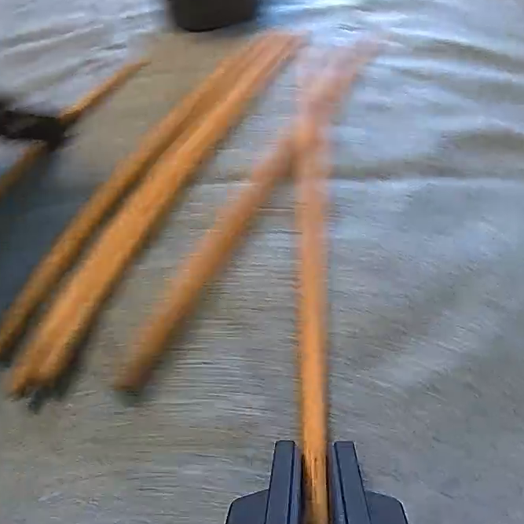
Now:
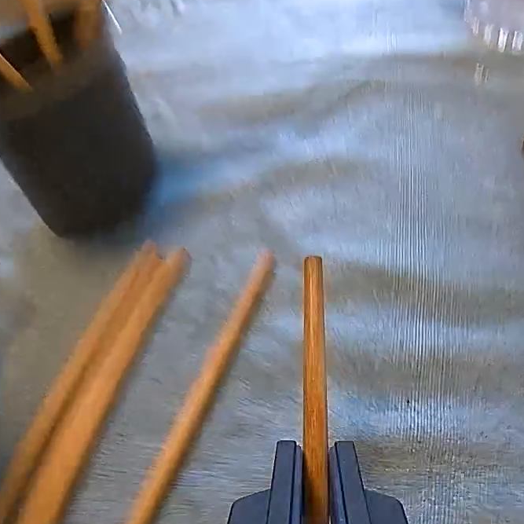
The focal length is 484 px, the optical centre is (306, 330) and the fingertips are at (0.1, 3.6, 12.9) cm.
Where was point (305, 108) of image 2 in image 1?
out of view
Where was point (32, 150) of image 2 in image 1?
out of view
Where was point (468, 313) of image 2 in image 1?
[523, 70]
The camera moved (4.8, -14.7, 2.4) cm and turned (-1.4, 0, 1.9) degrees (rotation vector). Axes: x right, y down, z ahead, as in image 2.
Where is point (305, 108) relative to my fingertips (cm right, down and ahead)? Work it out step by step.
Match in image 1: out of view, so can't triangulate
Depth: about 26.3 cm
Right of the camera: about 0.0 cm
Down from the camera: about -13.0 cm
From the fingertips = (right, down, depth) - fingertips = (0.0, -13.0, 26.3) - (0.1, 3.6, 12.9) = (-0.1, -16.6, 13.4) cm
Would closing now pinch that exact spot? no
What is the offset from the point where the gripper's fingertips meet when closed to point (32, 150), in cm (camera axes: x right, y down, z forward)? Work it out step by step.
Match in image 1: out of view, so can't triangulate
Depth: about 17.7 cm
Right of the camera: about -12.0 cm
Down from the camera: about -7.9 cm
From the fingertips = (right, down, depth) - fingertips = (-12.0, -7.9, 17.7) - (0.1, 3.6, 12.9) = (-12.1, -11.5, 4.8) cm
Would closing now pinch that exact spot? no
